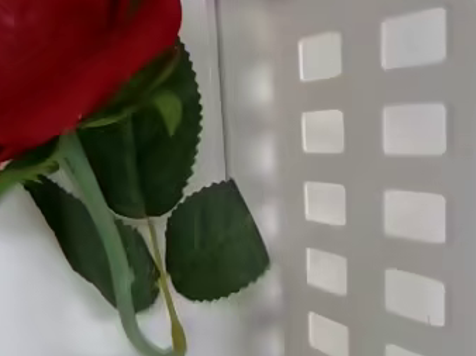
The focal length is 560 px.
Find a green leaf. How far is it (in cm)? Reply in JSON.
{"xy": [213, 242], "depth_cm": 19.7}
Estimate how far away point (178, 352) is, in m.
0.200
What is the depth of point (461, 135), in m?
0.141
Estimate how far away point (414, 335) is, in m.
0.168
